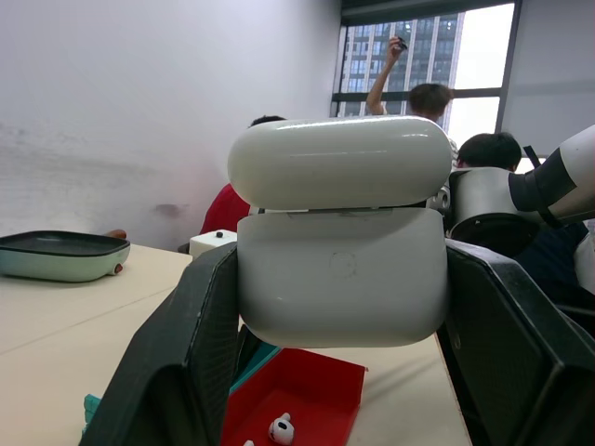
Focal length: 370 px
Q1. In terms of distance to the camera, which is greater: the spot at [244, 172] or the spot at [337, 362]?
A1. the spot at [337, 362]

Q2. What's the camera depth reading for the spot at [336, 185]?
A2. 8.1 centimeters

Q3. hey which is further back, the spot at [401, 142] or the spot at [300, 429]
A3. the spot at [300, 429]

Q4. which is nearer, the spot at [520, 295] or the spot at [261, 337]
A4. the spot at [520, 295]

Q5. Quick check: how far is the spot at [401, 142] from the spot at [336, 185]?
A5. 1.6 centimeters

